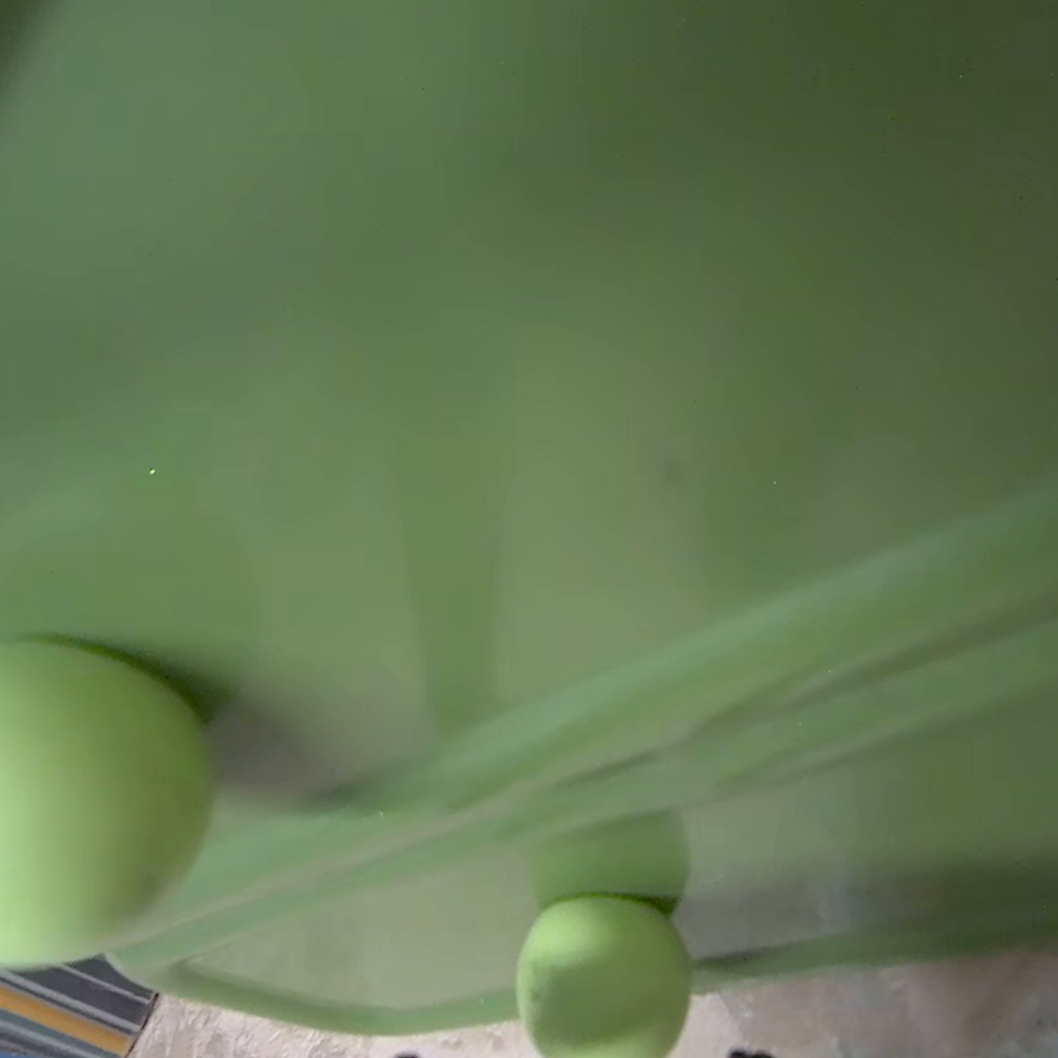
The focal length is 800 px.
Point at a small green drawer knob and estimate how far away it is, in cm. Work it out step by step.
Position in the image: (31, 777)
Opposite edges: (30, 642), (30, 964)
Span in the image = 964 − 642 = 322 px
Physical span ≈ 2.1 cm
Depth = focal length × physical span ÷ span in the image = 800 × 2.1 ÷ 322 = 5.2 cm
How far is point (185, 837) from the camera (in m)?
0.061
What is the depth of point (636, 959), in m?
0.105
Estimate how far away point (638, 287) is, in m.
0.040
